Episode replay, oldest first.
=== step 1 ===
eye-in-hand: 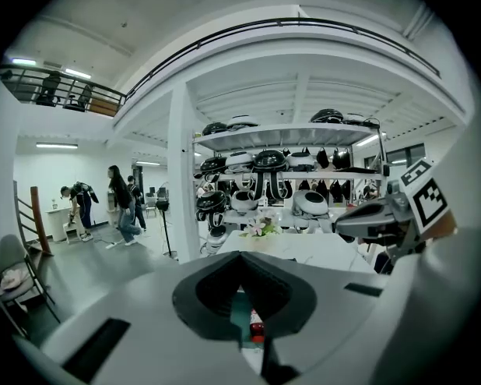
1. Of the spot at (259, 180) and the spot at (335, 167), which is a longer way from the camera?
the spot at (335, 167)
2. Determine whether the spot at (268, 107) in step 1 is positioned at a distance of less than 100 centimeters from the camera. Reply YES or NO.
NO
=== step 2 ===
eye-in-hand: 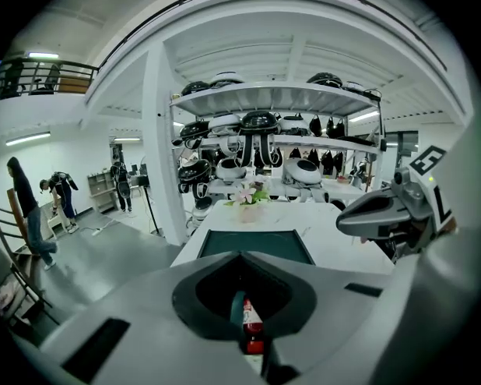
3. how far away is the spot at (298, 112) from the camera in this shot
117 centimeters
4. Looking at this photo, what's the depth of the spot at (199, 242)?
38 centimeters
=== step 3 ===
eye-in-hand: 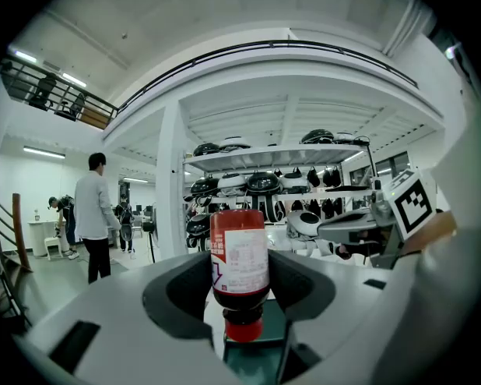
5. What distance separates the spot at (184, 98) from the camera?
112 centimeters
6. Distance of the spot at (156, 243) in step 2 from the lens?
134 centimeters
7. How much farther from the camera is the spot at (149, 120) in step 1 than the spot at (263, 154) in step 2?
96 centimeters
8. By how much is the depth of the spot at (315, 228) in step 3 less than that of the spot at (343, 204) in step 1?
71 centimeters
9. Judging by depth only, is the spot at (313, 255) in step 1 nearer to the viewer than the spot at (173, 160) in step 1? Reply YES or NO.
YES
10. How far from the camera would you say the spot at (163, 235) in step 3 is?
105 centimeters
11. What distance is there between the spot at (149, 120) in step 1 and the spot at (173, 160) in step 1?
167 centimeters
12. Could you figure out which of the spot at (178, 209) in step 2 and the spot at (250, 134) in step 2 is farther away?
the spot at (178, 209) in step 2
